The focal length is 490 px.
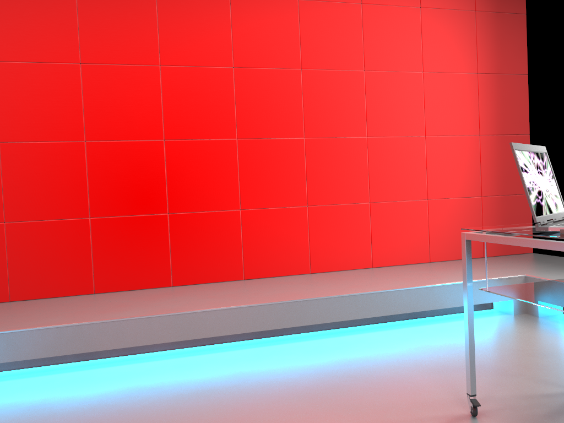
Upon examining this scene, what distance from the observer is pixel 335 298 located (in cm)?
280

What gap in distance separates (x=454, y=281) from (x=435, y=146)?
126cm

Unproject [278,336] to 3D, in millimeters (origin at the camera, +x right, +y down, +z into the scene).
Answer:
(-21, 746, 2910)

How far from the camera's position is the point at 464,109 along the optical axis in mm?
3928

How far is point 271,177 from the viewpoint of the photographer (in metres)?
3.51

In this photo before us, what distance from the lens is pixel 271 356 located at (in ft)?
8.40

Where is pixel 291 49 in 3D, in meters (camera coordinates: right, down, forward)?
(0.07, -1.17, 3.53)

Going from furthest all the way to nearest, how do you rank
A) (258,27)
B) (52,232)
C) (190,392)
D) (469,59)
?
(469,59) > (258,27) > (52,232) > (190,392)

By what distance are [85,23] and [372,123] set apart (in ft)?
6.90

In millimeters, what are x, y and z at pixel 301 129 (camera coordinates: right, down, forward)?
(139, -597, 3563)

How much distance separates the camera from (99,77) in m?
3.19

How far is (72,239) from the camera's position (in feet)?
10.4

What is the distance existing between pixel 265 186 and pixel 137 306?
1.24 meters

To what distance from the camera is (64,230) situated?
315cm

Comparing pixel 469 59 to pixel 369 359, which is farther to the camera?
pixel 469 59

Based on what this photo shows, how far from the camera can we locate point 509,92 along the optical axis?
404 centimetres

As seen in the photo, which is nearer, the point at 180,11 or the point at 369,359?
the point at 369,359

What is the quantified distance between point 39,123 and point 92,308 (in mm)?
1248

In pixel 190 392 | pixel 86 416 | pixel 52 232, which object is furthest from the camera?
pixel 52 232

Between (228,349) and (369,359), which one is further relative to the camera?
(228,349)

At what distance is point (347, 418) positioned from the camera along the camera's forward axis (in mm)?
1818

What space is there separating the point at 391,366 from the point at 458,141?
7.35 feet

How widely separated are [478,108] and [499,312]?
1678mm
